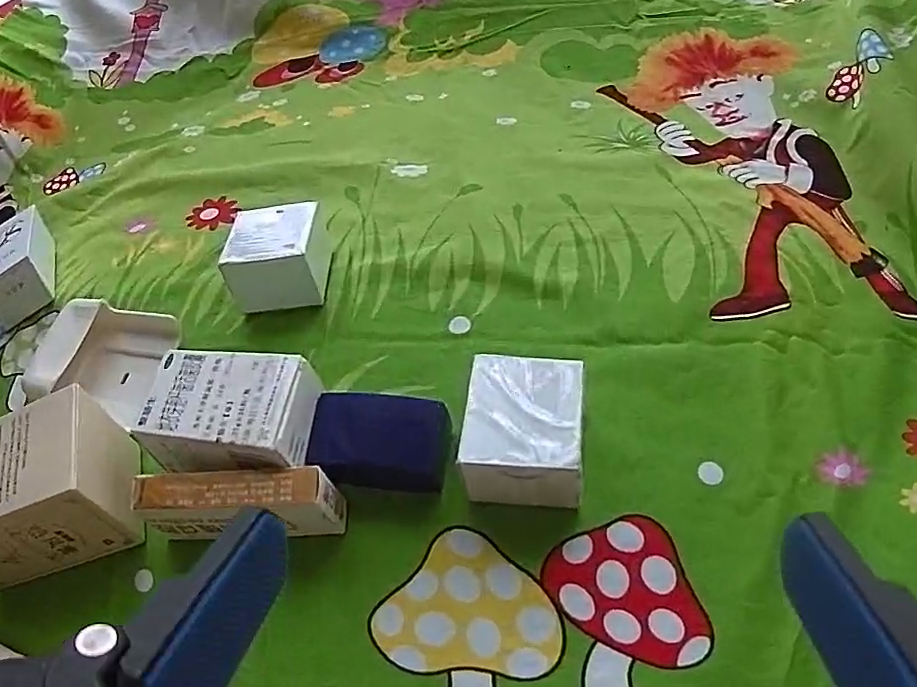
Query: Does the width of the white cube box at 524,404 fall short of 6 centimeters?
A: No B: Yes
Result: B
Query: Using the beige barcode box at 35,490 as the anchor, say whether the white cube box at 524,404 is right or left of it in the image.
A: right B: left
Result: A
